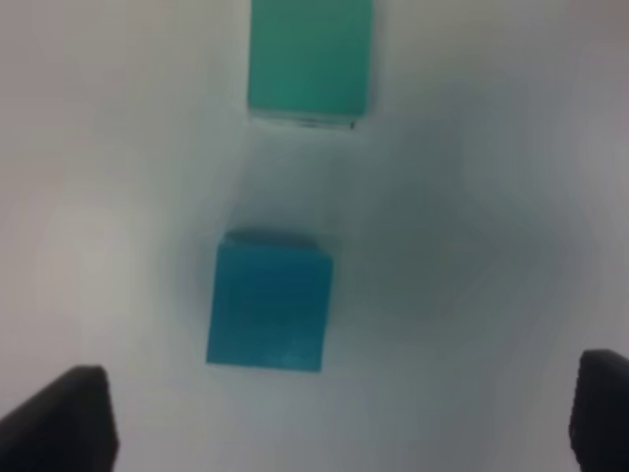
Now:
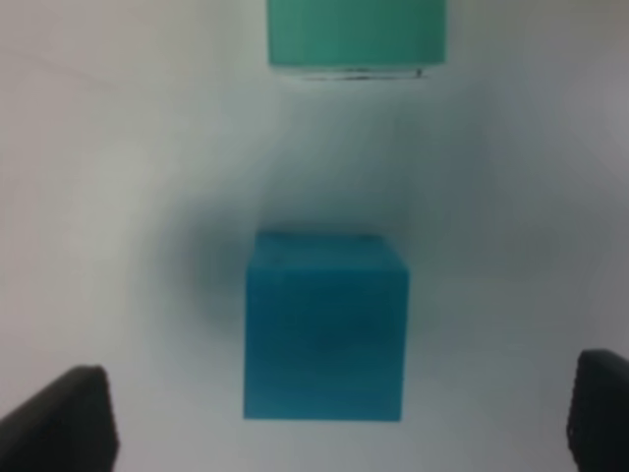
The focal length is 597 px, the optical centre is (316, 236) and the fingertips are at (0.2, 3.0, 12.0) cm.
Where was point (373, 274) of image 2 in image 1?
[308, 259]
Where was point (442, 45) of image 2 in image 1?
[363, 103]
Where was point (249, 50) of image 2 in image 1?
[233, 100]
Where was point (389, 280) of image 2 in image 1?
[317, 265]
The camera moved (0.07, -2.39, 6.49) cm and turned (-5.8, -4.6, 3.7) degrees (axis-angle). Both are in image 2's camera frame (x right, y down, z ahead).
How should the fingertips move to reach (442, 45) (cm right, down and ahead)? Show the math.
Same point in image 1: (363, 103)
Lens distortion: small
With the camera's turn undone = (363, 103) rotated by (5.8, 4.6, -3.7) degrees = (403, 32)
Disparity in x = 403 − 442 = -39 px
Pixels from centre = 403 − 316 = 87 px
Depth = (focal length × move right − pixels from centre × move ahead) ÷ disparity = (597 × 0.07 − 87 × 6.49) ÷ (-39) = (41.79 − 564.63) ÷ (-39) = -522.84 ÷ (-39) = 13.4 cm
Right of the camera = (x − centre x) × depth ÷ focal length = (442 − 316) × 13.4 ÷ 597 = 2.8 cm
Down from the camera = (y − centre y) × depth ÷ focal length = (45 − 236) × 13.4 ÷ 597 = -4.3 cm
From the fingertips = (right, down, depth) − fingertips = (2.8, -4.3, 13.4) − (0.2, 3.0, 12.0) = (2.6, -7.3, 1.4) cm
Between the fingers? no
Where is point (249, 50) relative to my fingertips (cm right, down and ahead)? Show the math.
Same point in image 1: (233, 100)
Lens distortion: small
With the camera's turn undone = (233, 100) rotated by (5.8, 4.6, -3.7) degrees = (269, 40)
Disparity in x = 269 − 249 = 20 px
Pixels from centre = 269 − 316 = -47 px
Depth = (focal length × move right − pixels from centre × move ahead) ÷ disparity = (597 × 0.07 − (-47) × 6.49) ÷ 20 = (41.79 − (-305.03)) ÷ 20 = 346.82 ÷ 20 = 17.3 cm
Right of the camera = (x − centre x) × depth ÷ focal length = (249 − 316) × 17.3 ÷ 597 = -1.9 cm
Down from the camera = (y − centre y) × depth ÷ focal length = (50 − 236) × 17.3 ÷ 597 = -5.4 cm
From the fingertips = (right, down, depth) − fingertips = (-1.9, -5.4, 17.3) − (0.2, 3.0, 12.0) = (-2.1, -8.4, 5.3) cm
Between the fingers? no
